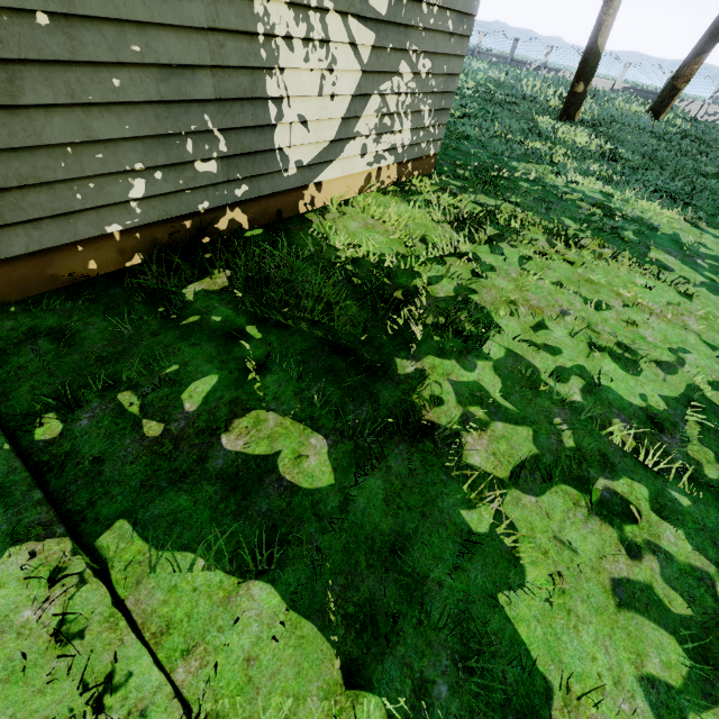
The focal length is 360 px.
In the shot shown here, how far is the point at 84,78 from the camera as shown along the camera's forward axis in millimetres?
2660

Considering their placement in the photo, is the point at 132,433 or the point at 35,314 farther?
the point at 35,314

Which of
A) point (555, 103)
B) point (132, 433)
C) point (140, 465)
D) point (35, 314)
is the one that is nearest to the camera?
point (140, 465)

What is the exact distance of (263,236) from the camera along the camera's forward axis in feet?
13.4

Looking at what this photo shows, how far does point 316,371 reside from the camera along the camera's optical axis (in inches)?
119

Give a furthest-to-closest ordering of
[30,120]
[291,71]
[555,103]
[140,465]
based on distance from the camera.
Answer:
1. [555,103]
2. [291,71]
3. [30,120]
4. [140,465]

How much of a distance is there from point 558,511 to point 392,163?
5.89 metres

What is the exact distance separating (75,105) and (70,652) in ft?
11.5

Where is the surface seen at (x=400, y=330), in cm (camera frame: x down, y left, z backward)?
(-28, -40, -353)

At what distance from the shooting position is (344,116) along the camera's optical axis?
4.78 meters

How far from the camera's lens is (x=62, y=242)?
3.09m

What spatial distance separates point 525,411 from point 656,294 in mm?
3615

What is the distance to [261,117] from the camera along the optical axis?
3.89 meters

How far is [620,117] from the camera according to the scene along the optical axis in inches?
672

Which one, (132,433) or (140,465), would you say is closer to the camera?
(140,465)

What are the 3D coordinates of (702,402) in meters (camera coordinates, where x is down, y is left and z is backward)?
(0.42, -3.34, -3.50)

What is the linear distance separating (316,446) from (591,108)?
2320cm

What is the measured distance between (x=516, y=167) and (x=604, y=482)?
8496 millimetres

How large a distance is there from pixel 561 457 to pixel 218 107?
4407 millimetres

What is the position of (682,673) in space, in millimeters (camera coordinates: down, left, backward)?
(1654, -1701, -1894)

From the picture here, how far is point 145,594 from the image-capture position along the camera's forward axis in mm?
1787

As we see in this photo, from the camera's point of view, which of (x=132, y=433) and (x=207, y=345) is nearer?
(x=132, y=433)

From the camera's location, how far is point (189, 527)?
203cm
